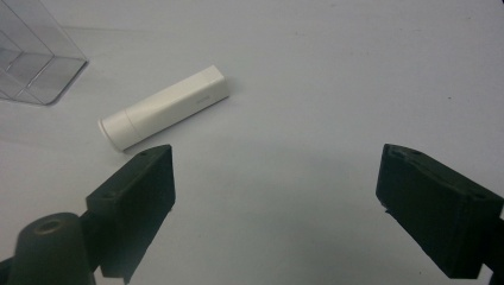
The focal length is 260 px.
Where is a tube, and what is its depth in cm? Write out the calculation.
Location: (165, 107)
Edge pixels: (108, 137), (224, 79)
Size in the image = √((224 − 108)² + (137 − 79)²) = 130 px
Physical size ≈ 8.5 cm
Depth = focal length × physical size ÷ size in the image = 260 × 8.5 ÷ 130 = 17.0 cm
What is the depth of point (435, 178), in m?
0.071
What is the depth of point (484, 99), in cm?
16.8
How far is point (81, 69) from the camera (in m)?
0.237
